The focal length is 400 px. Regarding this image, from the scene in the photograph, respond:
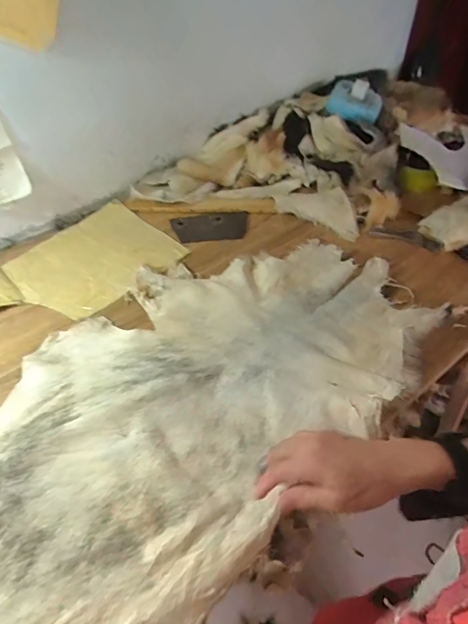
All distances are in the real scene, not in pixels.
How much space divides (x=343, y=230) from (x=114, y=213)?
20.39 inches

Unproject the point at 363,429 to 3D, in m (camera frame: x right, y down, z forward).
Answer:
(0.168, 0.153, 0.516)

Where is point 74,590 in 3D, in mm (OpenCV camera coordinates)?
(-166, 289, 413)

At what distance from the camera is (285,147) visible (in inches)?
37.67

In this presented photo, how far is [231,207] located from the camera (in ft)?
2.96

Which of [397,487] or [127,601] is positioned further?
[127,601]

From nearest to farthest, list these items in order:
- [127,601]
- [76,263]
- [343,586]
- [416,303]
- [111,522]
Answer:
1. [127,601]
2. [111,522]
3. [416,303]
4. [76,263]
5. [343,586]

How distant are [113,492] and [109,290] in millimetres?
377

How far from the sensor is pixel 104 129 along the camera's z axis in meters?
0.86

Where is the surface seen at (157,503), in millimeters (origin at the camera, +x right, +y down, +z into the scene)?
(-90, 224, 467)

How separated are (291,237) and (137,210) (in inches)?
14.30

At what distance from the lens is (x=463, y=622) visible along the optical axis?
24.3 centimetres

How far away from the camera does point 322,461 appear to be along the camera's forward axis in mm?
377

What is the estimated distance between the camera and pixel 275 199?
35.78 inches

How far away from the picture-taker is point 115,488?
483 millimetres

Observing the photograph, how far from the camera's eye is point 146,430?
537 millimetres

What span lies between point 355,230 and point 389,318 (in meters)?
0.26

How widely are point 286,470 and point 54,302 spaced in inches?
21.21

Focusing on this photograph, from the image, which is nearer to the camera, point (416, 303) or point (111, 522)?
point (111, 522)

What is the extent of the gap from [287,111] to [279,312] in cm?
58.4

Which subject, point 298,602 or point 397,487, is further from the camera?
point 298,602

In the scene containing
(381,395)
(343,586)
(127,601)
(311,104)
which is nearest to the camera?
(127,601)

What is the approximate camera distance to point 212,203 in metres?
0.91
